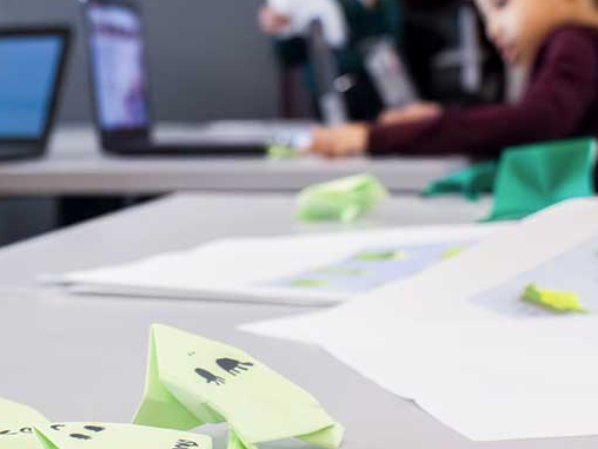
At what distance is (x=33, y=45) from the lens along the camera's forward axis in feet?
8.24

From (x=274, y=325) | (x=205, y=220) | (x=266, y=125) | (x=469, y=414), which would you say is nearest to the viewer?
(x=469, y=414)

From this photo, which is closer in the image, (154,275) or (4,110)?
(154,275)

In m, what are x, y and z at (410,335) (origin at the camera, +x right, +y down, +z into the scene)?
(0.05, 0.05, 0.65)

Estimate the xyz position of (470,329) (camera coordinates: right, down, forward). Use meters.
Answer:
(0.08, 0.05, 0.65)

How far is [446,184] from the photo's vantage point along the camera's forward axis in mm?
1470

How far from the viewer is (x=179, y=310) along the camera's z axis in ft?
2.47

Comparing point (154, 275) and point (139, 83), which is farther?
point (139, 83)

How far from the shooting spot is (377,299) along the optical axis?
71 cm

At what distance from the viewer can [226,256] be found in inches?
37.4

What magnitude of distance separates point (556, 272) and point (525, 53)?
1.92 metres

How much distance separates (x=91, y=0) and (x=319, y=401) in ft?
7.27

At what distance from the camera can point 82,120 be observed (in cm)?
450

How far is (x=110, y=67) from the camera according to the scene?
270cm

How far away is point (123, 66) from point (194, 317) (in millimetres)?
2161

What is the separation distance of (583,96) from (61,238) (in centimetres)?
144

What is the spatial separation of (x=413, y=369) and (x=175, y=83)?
12.6 feet

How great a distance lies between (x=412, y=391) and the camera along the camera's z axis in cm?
54

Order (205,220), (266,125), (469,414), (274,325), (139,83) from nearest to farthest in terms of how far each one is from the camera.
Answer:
(469,414), (274,325), (205,220), (139,83), (266,125)

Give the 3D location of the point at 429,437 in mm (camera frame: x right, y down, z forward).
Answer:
(42, 70, 476)

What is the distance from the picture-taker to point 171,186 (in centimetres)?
210

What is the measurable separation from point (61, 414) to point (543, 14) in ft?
7.30

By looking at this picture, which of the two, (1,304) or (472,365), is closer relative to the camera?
(472,365)
